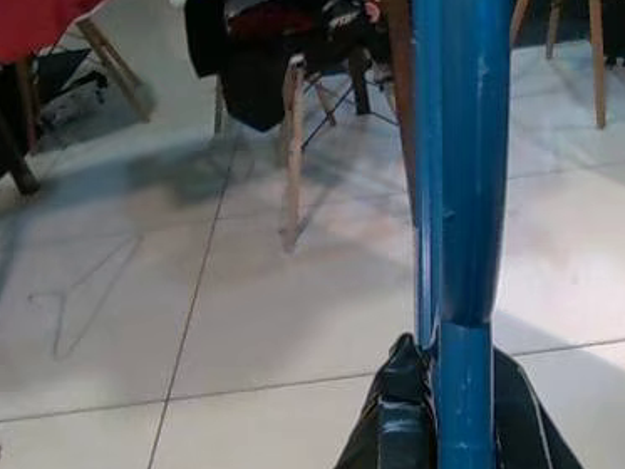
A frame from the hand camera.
Relative to the camera, the spot at pixel 165,453 sits at a depth of 1131 millimeters.
The distance from the spot at pixel 488,409 to the spot at pixel 165,453 is 1141 millimeters.
Of the spot at pixel 463,196 and the spot at pixel 175,439, the one nearer the lens is the spot at pixel 463,196.
From the viewpoint of this photo, the spot at pixel 488,409 is 70 millimeters away.
In this image, the depth of the spot at pixel 464,273 is roughly 66 millimeters.
The estimated depth of the spot at pixel 458,377 from the camera is 70 millimeters.
Along the camera's viewing axis, the spot at pixel 473,66 is 61 millimeters out.
